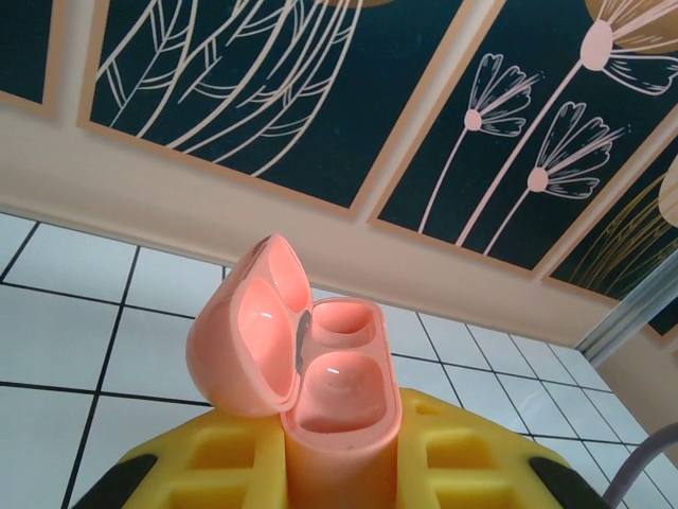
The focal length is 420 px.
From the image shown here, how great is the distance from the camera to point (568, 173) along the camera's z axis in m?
0.587

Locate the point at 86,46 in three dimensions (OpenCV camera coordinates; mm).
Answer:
(-235, -197, 389)

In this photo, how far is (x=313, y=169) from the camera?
508mm

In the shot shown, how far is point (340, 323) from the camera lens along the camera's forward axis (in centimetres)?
10.7

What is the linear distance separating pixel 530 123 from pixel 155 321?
49.7cm

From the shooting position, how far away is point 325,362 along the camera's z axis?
3.37 inches

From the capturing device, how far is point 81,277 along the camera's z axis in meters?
0.410

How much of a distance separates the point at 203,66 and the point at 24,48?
15.7 centimetres

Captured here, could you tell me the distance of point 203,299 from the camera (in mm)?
462

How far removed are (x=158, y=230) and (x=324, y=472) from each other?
0.501 meters

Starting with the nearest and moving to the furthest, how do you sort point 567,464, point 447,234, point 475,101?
point 567,464 → point 475,101 → point 447,234

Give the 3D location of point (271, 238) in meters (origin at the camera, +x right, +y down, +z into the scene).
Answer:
(-0.016, -0.005, 0.104)

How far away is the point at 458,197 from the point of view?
57.5 cm

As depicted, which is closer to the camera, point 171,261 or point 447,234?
point 171,261

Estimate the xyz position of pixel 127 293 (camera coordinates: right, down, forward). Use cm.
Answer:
(-21.1, 3.7, 42.0)

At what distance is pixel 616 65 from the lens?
1.651ft

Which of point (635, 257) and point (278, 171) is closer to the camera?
point (278, 171)

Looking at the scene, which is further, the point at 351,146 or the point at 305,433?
the point at 351,146

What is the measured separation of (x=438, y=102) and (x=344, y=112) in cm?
11.1

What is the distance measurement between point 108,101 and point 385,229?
1.180 feet

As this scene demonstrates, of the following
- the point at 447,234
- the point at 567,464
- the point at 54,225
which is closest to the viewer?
the point at 567,464

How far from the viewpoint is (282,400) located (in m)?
0.071

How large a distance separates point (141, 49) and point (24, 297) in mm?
253
